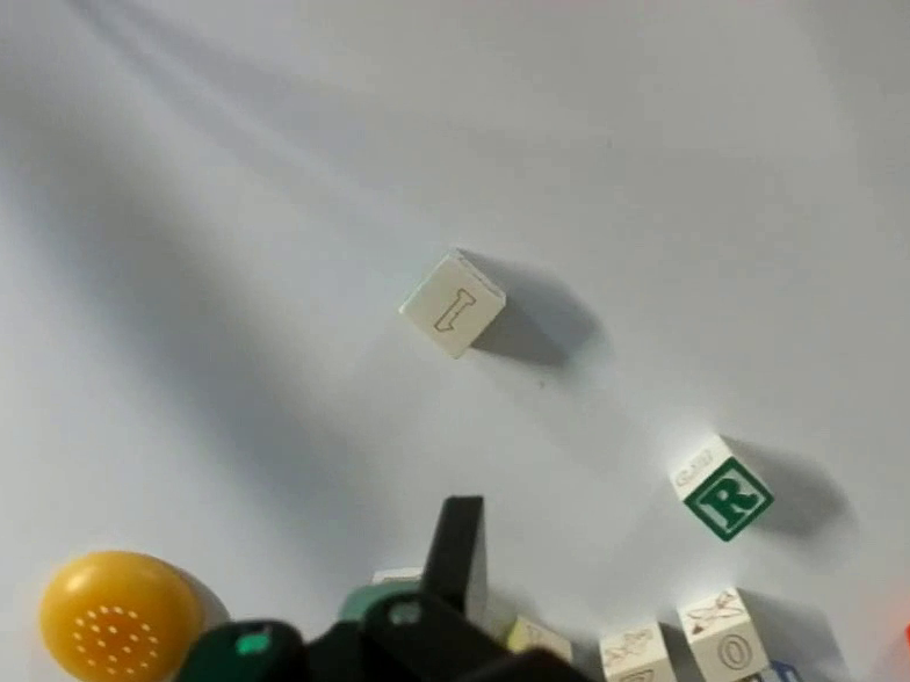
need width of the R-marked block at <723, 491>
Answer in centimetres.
The span of the R-marked block at <723, 491> from edge to edge is 4 cm.
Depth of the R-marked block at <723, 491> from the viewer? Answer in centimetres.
Along the camera's viewing axis, the R-marked block at <723, 491> is 37 cm out.
